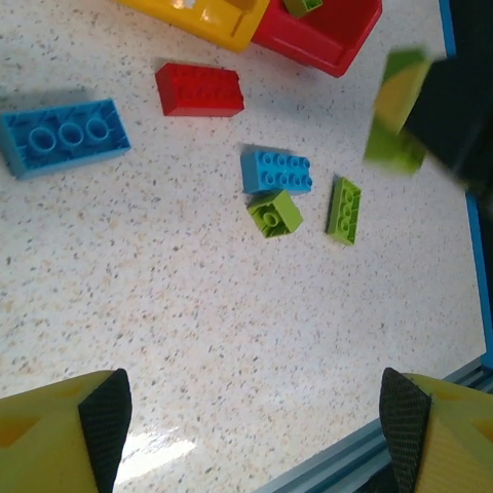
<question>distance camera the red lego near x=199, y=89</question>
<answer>Depth: 11.4 inches.</answer>
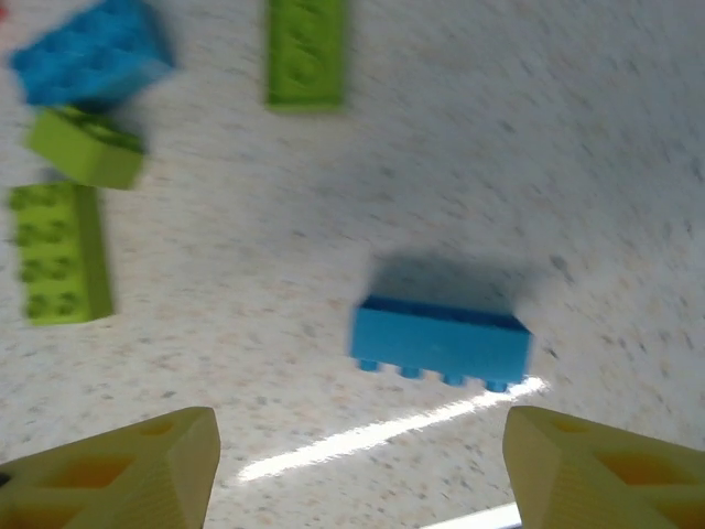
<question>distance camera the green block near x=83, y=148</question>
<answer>Depth: 6.7 inches.</answer>
